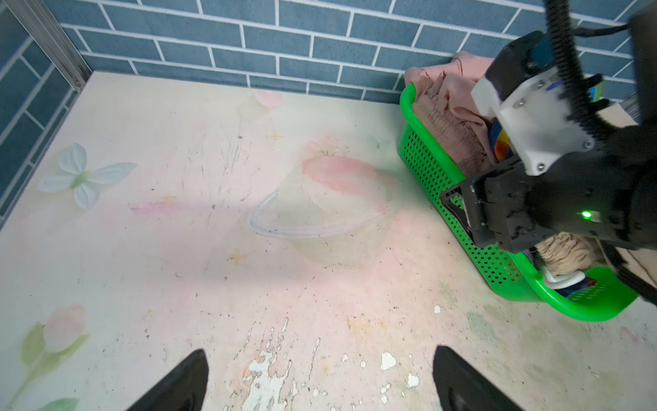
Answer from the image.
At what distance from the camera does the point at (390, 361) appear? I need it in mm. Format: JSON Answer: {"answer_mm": 290}
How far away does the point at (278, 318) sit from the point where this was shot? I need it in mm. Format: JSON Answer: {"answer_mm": 292}
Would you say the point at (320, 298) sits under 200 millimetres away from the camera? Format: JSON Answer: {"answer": false}
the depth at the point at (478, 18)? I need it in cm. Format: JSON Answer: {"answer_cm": 40.1}
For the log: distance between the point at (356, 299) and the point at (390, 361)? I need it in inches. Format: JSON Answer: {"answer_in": 3.2}
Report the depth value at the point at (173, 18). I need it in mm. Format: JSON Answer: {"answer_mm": 382}
